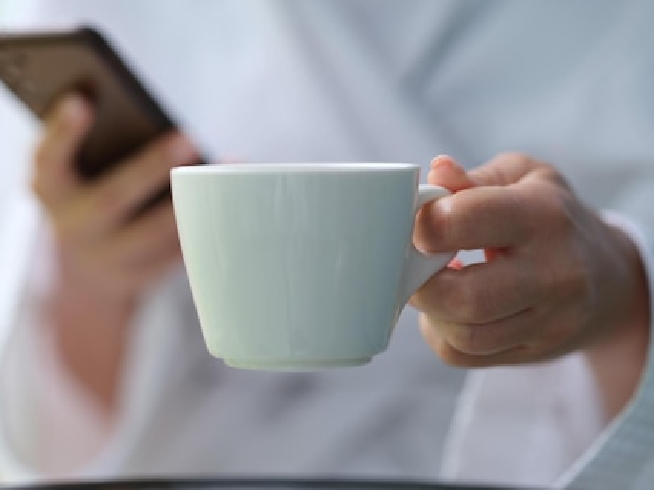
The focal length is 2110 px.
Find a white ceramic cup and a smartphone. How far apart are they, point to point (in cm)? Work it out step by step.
White ceramic cup: at (300, 258), depth ≈ 65.4 cm
Smartphone: at (80, 74), depth ≈ 95.3 cm
Difference across the image ≈ 13.4 cm
Depth difference = 95.3 - 65.4 = 29.9 cm
Straight-line distance = √(difference across the image² + depth difference²) = √(13.4² + 29.9²) = 32.8 cm
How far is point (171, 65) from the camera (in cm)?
114.4
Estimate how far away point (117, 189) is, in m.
1.003
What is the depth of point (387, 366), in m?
1.086
